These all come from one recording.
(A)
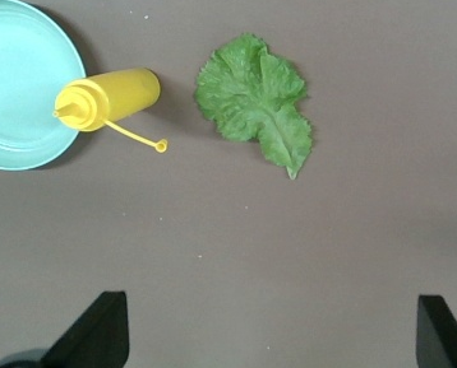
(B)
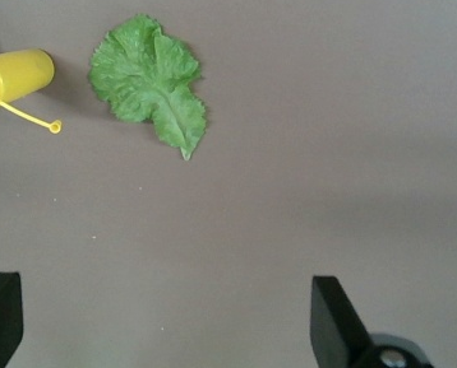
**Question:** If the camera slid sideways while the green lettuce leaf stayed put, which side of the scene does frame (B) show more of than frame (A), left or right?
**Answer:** Right.

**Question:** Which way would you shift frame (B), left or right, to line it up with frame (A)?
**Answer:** Right.

